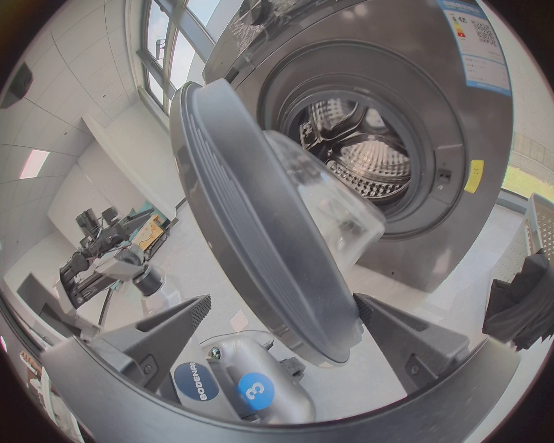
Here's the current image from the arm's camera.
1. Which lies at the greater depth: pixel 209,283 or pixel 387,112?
pixel 209,283
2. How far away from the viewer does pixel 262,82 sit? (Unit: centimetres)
22.9 cm
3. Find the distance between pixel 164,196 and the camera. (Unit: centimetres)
277.6 cm
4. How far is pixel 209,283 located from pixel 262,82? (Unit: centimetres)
113.6 cm
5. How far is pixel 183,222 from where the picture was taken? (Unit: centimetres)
232.0 cm
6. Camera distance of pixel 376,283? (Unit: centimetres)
49.1 cm
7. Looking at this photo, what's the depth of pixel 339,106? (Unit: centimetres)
42.3 cm
